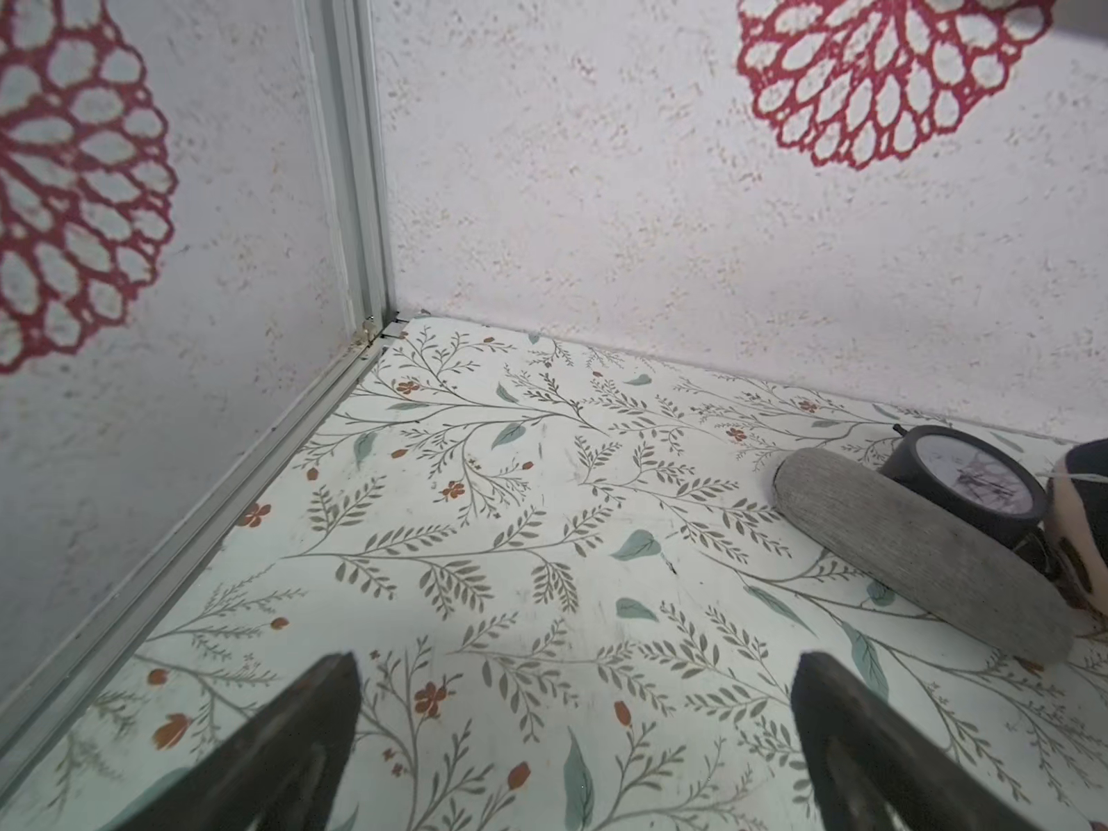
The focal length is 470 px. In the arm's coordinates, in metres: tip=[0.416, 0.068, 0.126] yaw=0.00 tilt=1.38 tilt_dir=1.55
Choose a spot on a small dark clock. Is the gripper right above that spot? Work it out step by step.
Small dark clock: pixel (963, 480)
Going straight down, the gripper lands: below the image
Offset right in the image ≈ 0.265 m
Offset up in the image ≈ 0.179 m
Image right, in the arm's axes = (cos(yaw), sin(yaw)) = (cos(0.00), sin(0.00)) = (1.000, 0.000)
Image up, in the arm's axes = (-sin(yaw), cos(yaw)) = (0.000, 1.000)
Move = offset right × image right + offset up × image up = 0.265 × (1.000, 0.000) + 0.179 × (0.000, 1.000) = (0.265, 0.179) m
Goal = tip + move = (0.416, 0.068) + (0.265, 0.179) = (0.681, 0.247) m
Distance to move = √(0.265² + 0.179²) = 0.320 m
Lined up (within 0.02 m)? 0.320 ≥ 0.02, so no
